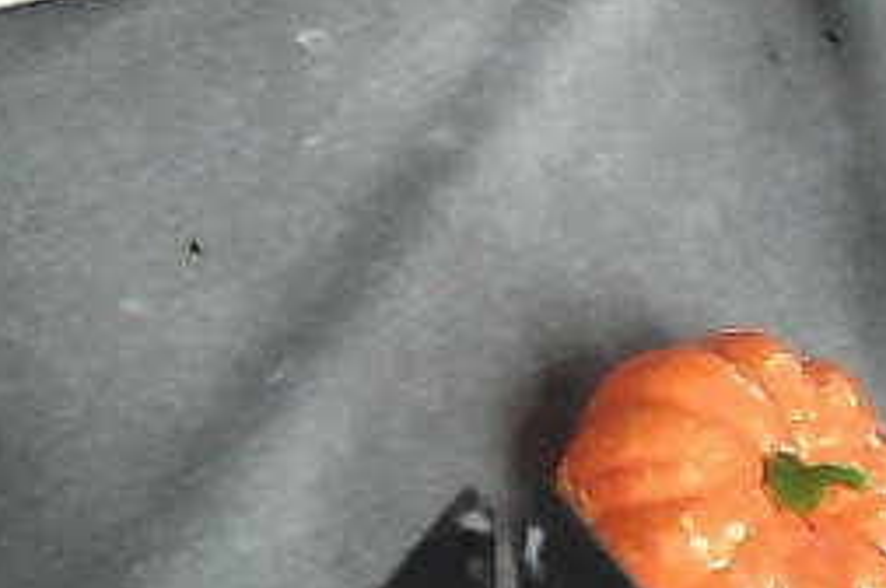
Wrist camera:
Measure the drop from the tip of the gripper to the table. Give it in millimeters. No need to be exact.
215mm.
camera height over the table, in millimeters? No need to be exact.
332mm.
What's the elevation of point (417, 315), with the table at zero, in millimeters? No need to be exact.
0mm.
